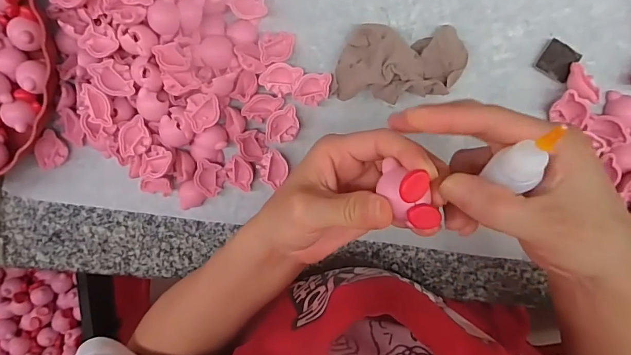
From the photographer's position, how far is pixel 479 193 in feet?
0.64

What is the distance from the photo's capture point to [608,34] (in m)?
0.35

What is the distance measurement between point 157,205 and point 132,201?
0.088 ft

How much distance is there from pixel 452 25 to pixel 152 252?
0.35 m

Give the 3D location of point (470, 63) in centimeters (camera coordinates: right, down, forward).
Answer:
(13.6, -10.0, 35.6)

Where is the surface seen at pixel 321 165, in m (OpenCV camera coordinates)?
(0.003, -0.007, 0.245)

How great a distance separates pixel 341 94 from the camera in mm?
364

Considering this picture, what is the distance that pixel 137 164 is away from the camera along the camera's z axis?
14.34 inches

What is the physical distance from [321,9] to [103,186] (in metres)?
0.28

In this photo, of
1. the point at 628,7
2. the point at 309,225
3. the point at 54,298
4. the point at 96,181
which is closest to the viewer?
the point at 309,225

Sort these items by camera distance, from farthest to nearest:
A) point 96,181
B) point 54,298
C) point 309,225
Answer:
point 54,298
point 96,181
point 309,225

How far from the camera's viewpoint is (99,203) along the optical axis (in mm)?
409

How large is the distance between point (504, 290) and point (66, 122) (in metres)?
0.44

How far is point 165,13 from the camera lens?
33.7 centimetres

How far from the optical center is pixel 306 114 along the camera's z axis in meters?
0.37

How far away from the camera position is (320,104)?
14.45 inches

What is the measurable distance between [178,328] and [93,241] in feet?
0.49

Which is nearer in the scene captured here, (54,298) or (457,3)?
(457,3)

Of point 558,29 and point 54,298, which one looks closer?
point 558,29

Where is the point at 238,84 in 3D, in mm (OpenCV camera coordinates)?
(-70, -85, 367)

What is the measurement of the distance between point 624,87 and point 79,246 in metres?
0.53

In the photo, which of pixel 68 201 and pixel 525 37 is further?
pixel 68 201

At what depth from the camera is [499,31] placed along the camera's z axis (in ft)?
1.15
